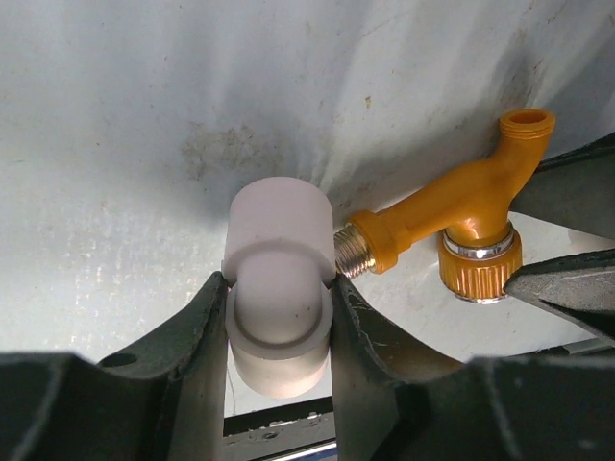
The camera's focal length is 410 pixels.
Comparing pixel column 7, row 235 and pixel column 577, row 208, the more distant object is pixel column 577, row 208.
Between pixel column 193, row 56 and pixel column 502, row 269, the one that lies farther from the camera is pixel column 502, row 269.
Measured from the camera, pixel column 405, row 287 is 9.2 inches away.
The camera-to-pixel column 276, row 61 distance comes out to 5.0 inches.
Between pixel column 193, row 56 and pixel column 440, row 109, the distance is 3.9 inches.
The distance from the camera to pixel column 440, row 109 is 6.6 inches.
